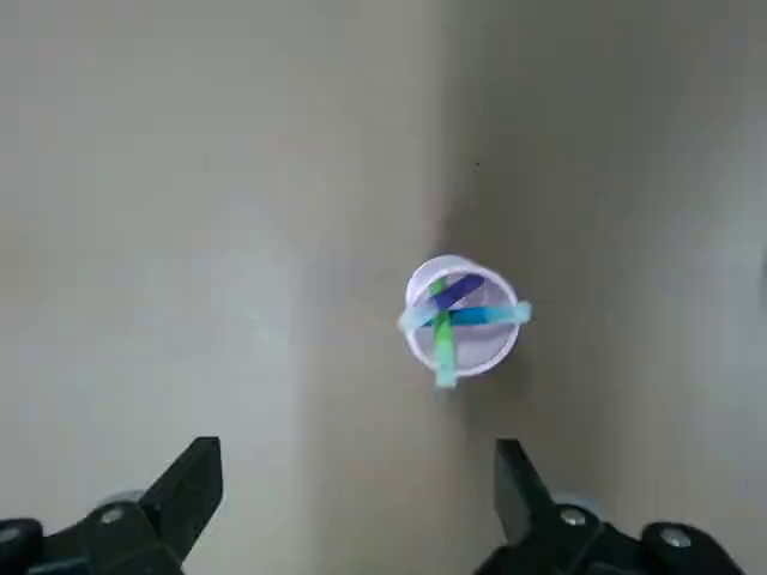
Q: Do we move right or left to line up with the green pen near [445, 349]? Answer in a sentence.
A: With respect to the fingers, the green pen near [445, 349] is located on the right.
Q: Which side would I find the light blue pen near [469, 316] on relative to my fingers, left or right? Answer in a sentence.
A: In this image, the light blue pen near [469, 316] sits on the gripper's right.
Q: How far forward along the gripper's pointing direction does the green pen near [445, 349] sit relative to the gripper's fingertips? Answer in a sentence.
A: Moving straight along its axis, the tool tip reaches the level of the green pen near [445, 349] after 22.0 cm.
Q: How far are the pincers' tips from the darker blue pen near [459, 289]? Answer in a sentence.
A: From the end effector fingertips to the darker blue pen near [459, 289] it is 27.3 cm.
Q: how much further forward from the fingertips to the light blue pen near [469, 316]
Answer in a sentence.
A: Ignoring sideways offset, the light blue pen near [469, 316] is ahead of the fingertips along the approach axis by 23.1 cm.
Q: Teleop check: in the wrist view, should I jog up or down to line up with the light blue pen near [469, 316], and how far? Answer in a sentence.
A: In the end effector frame, the vertical misalignment between the approach axis and the light blue pen near [469, 316] is 0.3 cm up.
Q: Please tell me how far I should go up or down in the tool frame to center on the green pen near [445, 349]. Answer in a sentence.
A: The TCP, moving up or down in gripper coordinates to center on the green pen near [445, 349], needs to go 2.2 cm down.
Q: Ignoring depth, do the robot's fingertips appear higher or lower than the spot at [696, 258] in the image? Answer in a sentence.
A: The robot's fingertips are lower in the image.
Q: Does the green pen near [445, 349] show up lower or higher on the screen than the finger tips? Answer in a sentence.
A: The green pen near [445, 349] is higher in the shot.
